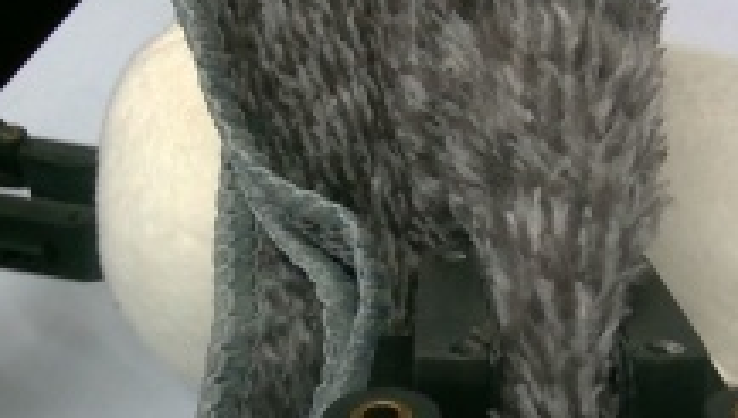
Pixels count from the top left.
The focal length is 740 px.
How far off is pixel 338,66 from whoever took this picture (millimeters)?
118 millimeters
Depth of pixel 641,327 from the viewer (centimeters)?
7.8 centimeters
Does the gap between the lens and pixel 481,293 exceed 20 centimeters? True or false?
false
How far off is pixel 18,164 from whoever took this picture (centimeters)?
26.0 centimeters
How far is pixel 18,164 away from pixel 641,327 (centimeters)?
23.3 centimeters
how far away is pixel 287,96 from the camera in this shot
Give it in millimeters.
120 millimeters
